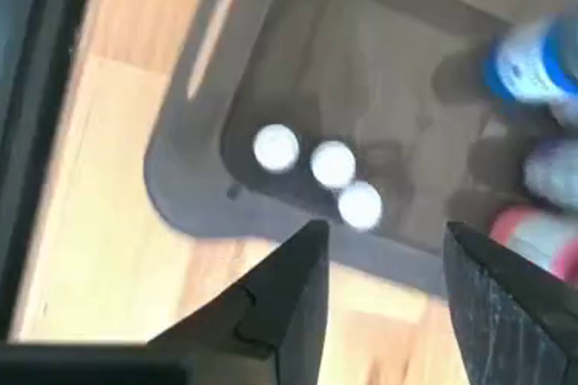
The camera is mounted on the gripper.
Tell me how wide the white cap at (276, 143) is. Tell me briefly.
The physical width of the white cap at (276, 143) comes out to 19mm.
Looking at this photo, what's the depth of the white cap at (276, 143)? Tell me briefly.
The white cap at (276, 143) is at a depth of 207mm.
